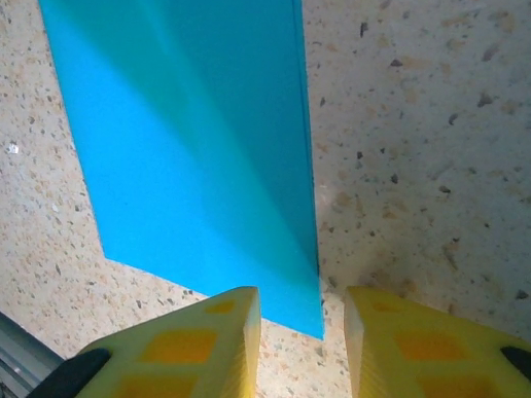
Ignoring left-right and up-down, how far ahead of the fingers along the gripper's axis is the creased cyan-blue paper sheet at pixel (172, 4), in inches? About 1.5 in, forward only.
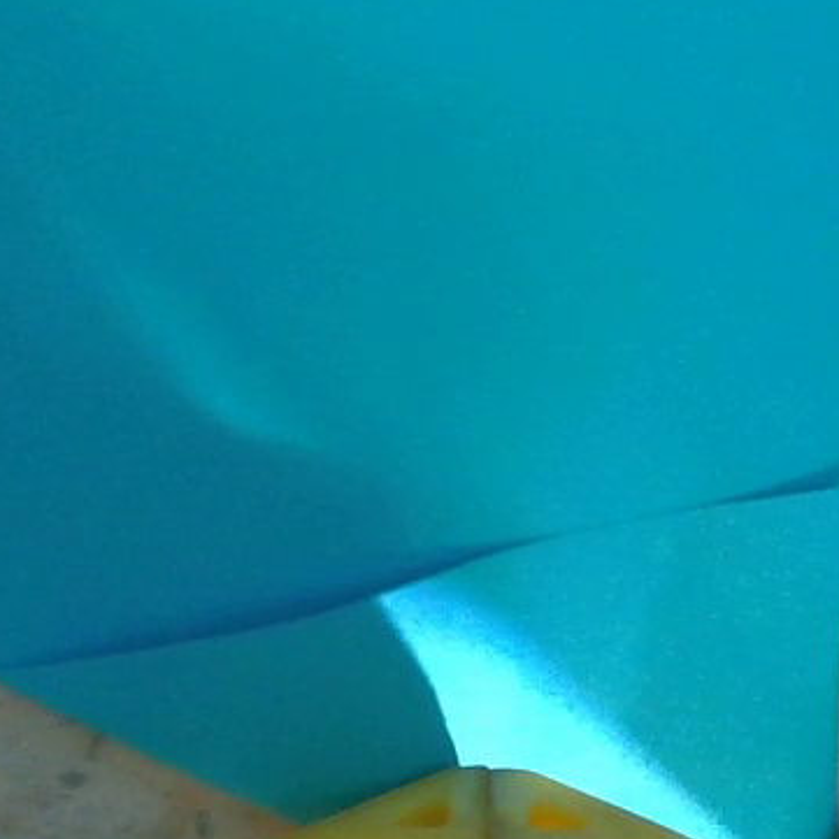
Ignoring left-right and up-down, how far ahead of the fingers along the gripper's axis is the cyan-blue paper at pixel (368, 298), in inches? About 0.5 in, forward only.
